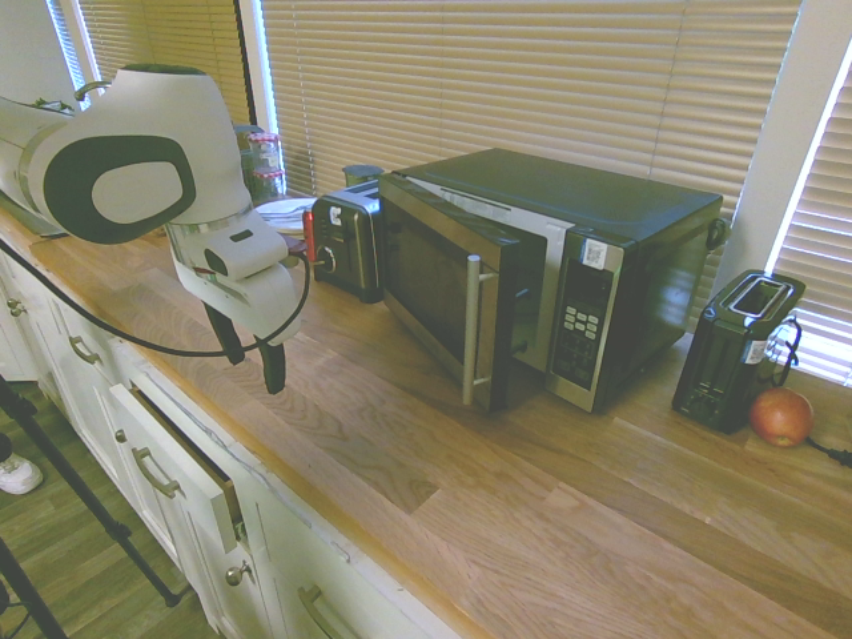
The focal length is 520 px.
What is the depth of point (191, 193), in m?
0.450
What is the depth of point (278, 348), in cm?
57.9
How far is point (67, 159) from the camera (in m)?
0.383
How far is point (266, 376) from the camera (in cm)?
59.3
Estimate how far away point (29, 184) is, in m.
0.402
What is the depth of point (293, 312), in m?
0.524
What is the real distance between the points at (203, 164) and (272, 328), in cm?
16.0
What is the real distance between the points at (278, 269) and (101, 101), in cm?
19.3
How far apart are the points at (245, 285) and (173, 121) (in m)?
0.149
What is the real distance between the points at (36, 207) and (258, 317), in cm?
19.4
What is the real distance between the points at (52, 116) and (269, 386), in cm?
32.5
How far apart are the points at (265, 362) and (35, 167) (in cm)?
27.1
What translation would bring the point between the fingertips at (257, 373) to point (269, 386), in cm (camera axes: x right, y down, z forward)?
2.7, 1.1, -4.1
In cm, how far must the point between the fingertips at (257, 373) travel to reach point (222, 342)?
5.7
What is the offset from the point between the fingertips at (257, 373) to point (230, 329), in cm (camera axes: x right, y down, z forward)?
-3.2, -5.4, -0.2
